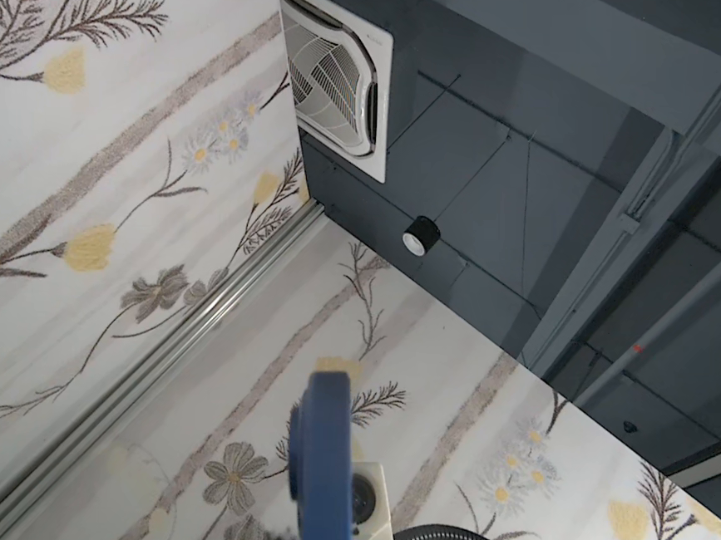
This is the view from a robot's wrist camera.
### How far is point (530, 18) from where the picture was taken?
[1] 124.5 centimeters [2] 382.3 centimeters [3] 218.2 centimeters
[3] 218.2 centimeters

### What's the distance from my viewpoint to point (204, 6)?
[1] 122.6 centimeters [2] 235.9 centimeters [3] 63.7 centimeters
[3] 63.7 centimeters

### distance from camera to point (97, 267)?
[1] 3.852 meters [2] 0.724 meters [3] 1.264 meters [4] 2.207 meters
[2] 0.724 meters

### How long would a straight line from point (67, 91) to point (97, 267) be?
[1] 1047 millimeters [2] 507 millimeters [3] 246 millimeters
[3] 246 millimeters

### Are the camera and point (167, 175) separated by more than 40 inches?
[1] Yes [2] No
[2] No

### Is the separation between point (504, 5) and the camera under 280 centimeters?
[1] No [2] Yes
[2] Yes

